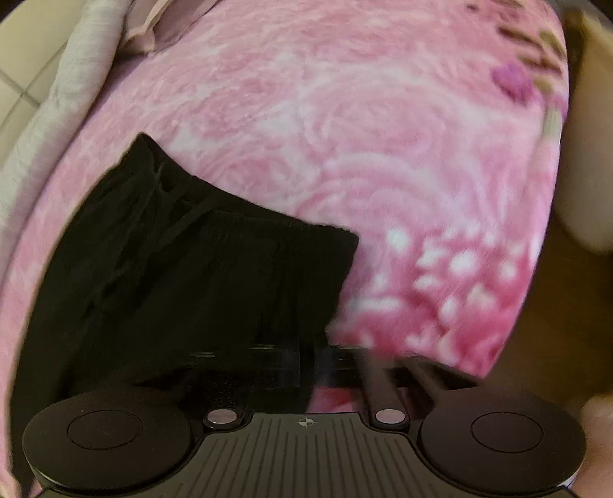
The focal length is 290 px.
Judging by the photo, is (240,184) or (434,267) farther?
(240,184)

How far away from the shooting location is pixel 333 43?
0.257 metres

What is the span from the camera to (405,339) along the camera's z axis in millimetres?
147

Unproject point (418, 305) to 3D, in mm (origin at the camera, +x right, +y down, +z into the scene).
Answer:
(62, 22, 151)

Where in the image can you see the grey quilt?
(64, 95)

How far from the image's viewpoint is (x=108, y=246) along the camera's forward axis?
243 millimetres

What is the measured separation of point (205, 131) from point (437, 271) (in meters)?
0.263

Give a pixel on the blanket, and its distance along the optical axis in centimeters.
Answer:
(344,115), 21.2 centimeters

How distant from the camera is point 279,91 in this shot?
0.251 metres

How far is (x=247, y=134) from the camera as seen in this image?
242 millimetres

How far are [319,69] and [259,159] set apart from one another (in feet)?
0.417

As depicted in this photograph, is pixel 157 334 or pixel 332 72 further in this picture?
pixel 332 72

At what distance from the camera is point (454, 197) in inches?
6.41

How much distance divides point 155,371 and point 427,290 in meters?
0.140

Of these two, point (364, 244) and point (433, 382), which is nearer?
point (433, 382)

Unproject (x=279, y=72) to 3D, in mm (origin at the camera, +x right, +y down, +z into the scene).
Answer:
(-31, -216, 265)

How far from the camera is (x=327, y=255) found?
6.16 inches

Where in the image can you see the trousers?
(199,260)

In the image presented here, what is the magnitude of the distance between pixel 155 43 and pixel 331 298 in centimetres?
69.5

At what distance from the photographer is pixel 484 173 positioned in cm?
16.2
